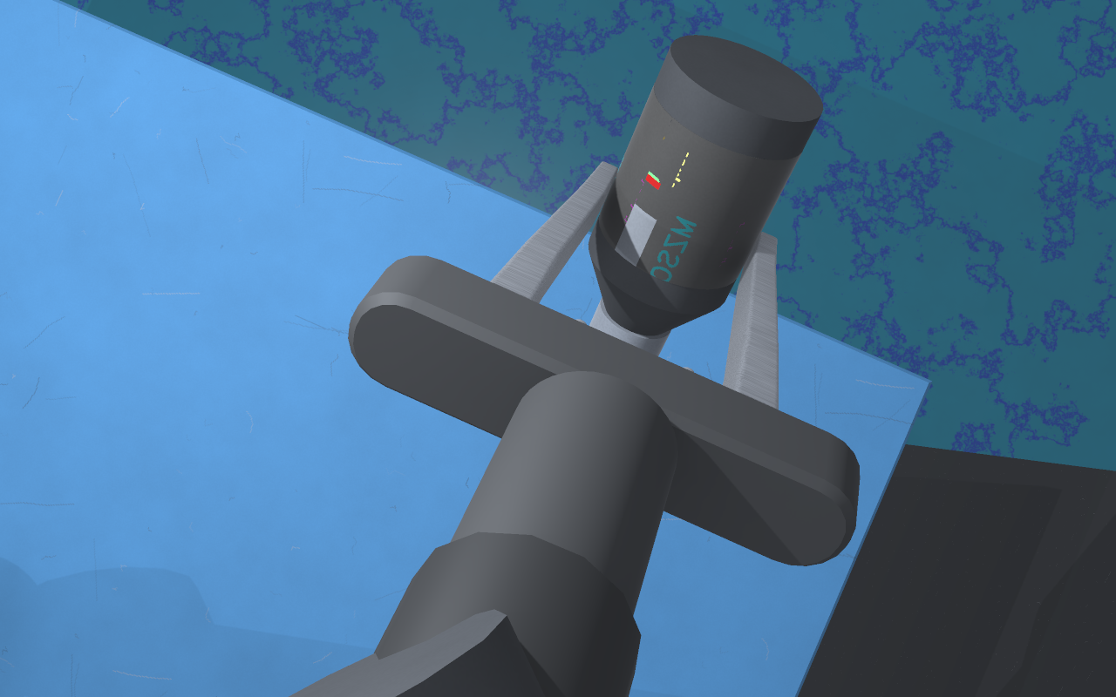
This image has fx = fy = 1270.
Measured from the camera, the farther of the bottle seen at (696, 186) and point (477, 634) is the bottle seen at (696, 186).
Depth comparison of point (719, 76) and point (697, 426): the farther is point (719, 76).
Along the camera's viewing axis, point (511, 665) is 22.4cm out.
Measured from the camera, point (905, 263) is 148.3cm away.
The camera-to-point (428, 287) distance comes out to 35.0cm.
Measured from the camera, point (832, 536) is 34.9cm away.
